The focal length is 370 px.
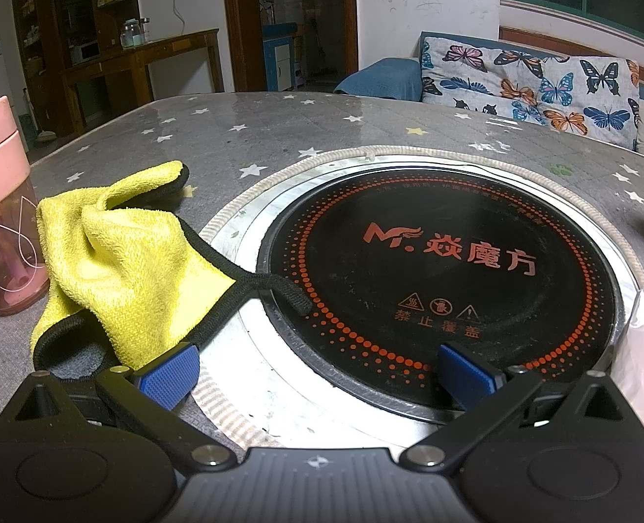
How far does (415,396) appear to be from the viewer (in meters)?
0.14

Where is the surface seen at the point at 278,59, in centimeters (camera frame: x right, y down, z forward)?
(-39.5, -183.9, 294.5)

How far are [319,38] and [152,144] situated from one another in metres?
4.15

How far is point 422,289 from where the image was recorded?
197mm

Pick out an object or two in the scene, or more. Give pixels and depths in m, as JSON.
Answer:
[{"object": "tabletop", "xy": [269, 131], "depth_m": 0.403}, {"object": "round black induction cooktop", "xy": [441, 273], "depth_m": 0.206}, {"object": "crumpled yellow cloth", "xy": [121, 258], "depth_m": 0.152}]

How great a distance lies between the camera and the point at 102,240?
160mm

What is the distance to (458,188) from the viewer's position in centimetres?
28.7

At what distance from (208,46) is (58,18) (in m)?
2.52

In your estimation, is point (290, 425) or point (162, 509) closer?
point (162, 509)

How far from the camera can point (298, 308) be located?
18.5 centimetres

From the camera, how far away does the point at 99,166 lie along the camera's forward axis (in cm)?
37.6

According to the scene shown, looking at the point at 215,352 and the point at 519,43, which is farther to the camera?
the point at 519,43

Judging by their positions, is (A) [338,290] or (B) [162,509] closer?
(B) [162,509]

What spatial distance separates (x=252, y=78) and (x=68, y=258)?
99.02 inches

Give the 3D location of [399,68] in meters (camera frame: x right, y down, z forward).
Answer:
(0.342, -0.846, 1.424)

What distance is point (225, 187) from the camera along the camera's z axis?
299mm

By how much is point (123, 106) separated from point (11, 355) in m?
3.20

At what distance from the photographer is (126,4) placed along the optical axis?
2250 mm
